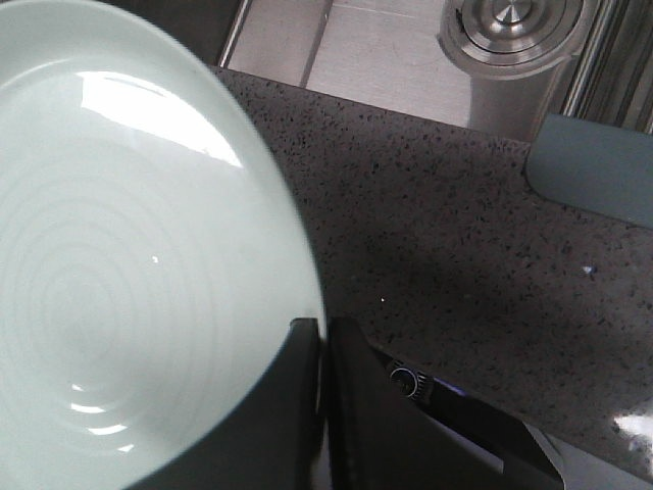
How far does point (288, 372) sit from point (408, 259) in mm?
162

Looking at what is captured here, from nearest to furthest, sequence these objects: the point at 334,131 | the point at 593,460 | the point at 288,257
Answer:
1. the point at 288,257
2. the point at 593,460
3. the point at 334,131

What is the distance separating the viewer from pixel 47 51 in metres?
0.152

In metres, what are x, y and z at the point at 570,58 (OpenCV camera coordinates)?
(0.196, -0.134, 0.411)

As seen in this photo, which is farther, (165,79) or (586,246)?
(586,246)

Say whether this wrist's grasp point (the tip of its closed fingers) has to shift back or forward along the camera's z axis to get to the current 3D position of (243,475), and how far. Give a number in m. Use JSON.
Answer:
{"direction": "back", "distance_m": 0.061}

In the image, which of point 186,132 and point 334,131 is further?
point 334,131

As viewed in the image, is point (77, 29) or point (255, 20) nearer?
point (77, 29)

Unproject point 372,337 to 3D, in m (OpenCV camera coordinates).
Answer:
(0.023, 0.054, 0.246)

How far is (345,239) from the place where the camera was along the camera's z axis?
260 mm

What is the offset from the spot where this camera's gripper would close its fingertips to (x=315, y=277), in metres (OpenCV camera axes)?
(-0.003, -0.016, 0.014)

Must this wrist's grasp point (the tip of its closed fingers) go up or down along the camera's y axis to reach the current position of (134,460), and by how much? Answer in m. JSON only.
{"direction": "down", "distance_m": 0.038}

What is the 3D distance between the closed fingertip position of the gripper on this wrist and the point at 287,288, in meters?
0.023

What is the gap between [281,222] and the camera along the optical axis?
13.7 cm

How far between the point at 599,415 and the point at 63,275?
20.4cm

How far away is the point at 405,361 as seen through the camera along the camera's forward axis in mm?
238

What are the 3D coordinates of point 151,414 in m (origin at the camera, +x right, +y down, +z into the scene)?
(-0.051, 0.056, 0.149)

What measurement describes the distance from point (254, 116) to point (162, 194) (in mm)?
157

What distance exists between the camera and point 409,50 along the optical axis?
465mm

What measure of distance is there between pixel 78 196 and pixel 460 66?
14.63 inches

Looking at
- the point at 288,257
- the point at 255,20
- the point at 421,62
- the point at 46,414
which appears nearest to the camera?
the point at 288,257

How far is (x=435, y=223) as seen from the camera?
0.794ft

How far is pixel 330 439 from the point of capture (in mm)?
103

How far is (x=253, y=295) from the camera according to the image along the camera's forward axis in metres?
0.139

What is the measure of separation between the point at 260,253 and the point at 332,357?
48mm

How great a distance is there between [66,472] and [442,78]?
15.89 inches

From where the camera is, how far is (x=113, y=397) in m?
0.153
